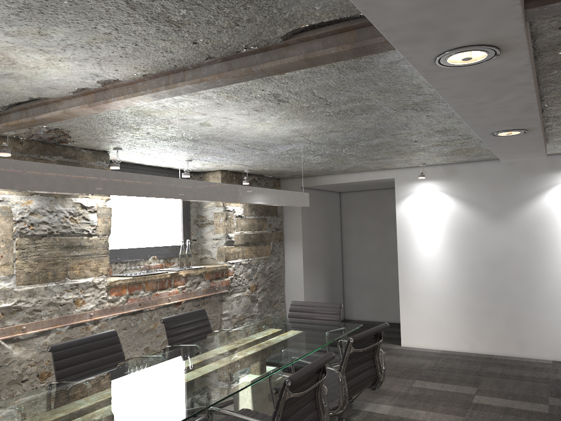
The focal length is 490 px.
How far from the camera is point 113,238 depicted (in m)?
4.61

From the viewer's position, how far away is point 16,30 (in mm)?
1645

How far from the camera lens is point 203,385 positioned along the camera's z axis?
7.69ft

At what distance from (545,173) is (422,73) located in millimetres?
4027

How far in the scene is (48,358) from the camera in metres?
3.55

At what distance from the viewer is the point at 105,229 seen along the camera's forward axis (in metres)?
4.04

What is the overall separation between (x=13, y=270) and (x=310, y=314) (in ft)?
7.36

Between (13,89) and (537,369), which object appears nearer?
(13,89)

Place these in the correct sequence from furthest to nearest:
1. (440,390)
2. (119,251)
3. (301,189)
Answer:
1. (301,189)
2. (119,251)
3. (440,390)

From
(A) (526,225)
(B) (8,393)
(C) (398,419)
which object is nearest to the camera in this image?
(B) (8,393)

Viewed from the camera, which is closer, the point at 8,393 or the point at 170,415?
the point at 170,415

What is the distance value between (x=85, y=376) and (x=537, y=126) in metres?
2.91

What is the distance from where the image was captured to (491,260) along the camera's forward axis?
17.6 ft

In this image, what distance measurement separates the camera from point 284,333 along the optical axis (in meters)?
3.48

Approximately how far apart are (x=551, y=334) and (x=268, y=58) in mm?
4692

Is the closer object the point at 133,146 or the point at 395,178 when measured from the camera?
the point at 133,146

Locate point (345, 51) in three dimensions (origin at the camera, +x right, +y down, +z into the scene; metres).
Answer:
(0.23, -0.55, 1.69)

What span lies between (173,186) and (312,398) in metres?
1.28

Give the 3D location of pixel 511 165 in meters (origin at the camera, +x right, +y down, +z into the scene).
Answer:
(2.52, -0.49, 5.29)

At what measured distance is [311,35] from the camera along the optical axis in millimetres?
1754

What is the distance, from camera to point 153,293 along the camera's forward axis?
14.7 feet

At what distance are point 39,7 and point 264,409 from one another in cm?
253

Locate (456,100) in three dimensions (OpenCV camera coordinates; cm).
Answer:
(80, -50, 222)
